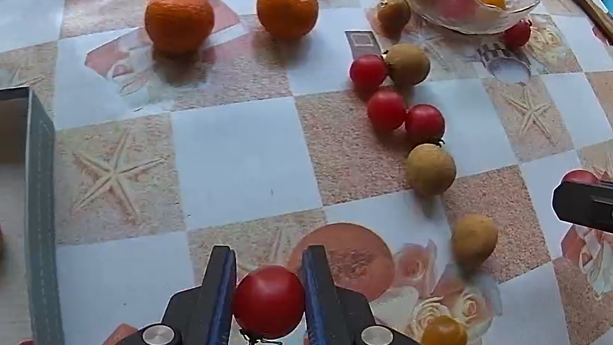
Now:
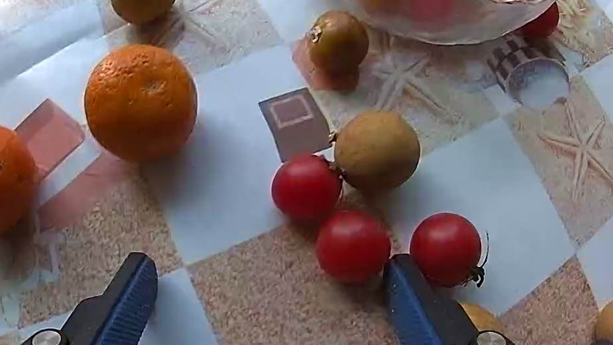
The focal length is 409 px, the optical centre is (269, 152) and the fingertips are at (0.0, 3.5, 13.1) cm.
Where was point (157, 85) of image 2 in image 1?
out of view
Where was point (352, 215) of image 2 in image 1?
[389, 92]
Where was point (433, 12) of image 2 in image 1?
[452, 10]
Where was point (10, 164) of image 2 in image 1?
[208, 13]
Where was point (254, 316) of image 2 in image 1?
[328, 129]
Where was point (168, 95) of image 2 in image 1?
[309, 4]
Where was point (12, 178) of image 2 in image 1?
[206, 21]
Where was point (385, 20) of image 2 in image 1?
[423, 8]
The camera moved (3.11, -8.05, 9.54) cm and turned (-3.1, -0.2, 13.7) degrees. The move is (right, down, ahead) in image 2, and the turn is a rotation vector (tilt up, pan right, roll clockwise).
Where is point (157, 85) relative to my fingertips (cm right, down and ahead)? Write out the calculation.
Match in image 1: out of view, so can't triangulate
Depth ≈ 11.6 cm
Right of the camera ≈ -3.3 cm
Down from the camera ≈ -2.0 cm
Offset = (right, down, depth) − fingertips = (-3.3, -2.0, 11.6) − (0.0, 3.5, 13.1) = (-3.3, -5.5, -1.5) cm
Between the fingers? no
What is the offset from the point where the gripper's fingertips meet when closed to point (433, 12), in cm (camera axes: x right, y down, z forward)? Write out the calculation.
Match in image 1: (452, 10)
Lens distortion: too large to triangulate
Depth ≈ 12.2 cm
Right of the camera ≈ 5.4 cm
Down from the camera ≈ -4.6 cm
Offset = (right, down, depth) − fingertips = (5.4, -4.6, 12.2) − (0.0, 3.5, 13.1) = (5.4, -8.1, -0.9) cm
Between the fingers? no
